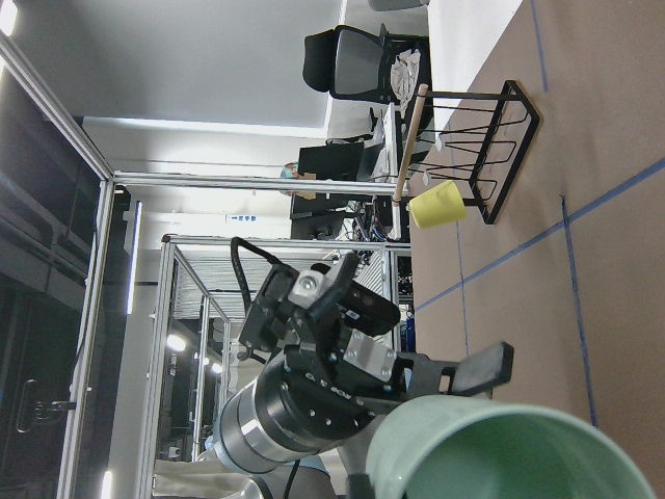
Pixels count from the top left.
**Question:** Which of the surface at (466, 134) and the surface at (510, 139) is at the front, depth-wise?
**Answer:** surface at (510, 139)

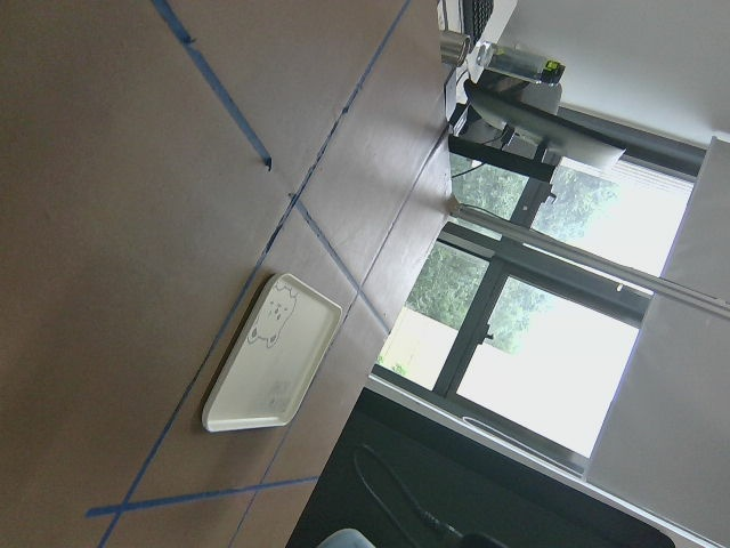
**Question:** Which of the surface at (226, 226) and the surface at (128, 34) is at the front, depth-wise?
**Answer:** surface at (128, 34)

